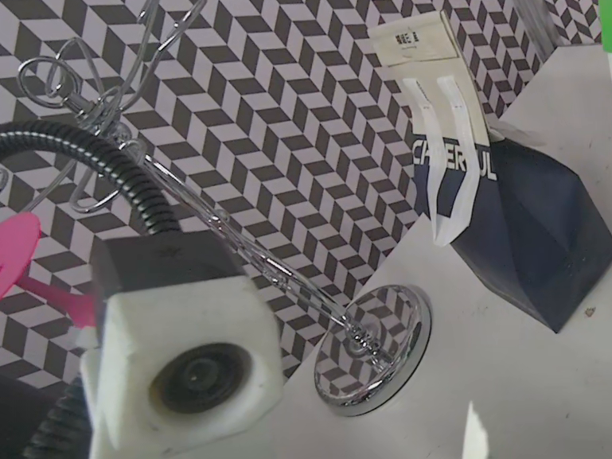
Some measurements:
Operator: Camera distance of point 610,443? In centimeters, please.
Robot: I'd estimate 33.4 cm.
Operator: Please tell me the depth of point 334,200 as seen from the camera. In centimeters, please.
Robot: About 72.8 cm from the camera.
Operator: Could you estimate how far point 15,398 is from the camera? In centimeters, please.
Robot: Around 21.6 cm.
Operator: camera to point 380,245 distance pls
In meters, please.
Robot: I'd say 0.768 m.
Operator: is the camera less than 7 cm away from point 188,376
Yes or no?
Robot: No.
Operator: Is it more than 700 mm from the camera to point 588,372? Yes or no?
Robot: No.
